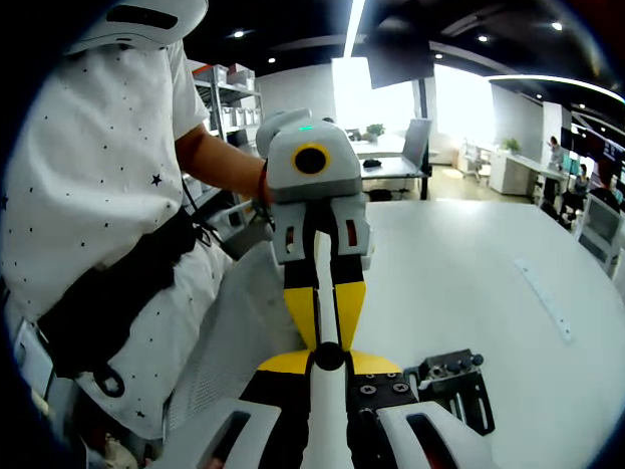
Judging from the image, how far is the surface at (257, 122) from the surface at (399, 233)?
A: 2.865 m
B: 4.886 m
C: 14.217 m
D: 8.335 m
A: 2.865 m

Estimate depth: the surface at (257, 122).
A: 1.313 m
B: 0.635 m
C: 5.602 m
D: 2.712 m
D: 2.712 m

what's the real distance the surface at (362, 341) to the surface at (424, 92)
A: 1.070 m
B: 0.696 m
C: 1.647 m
A: 1.070 m

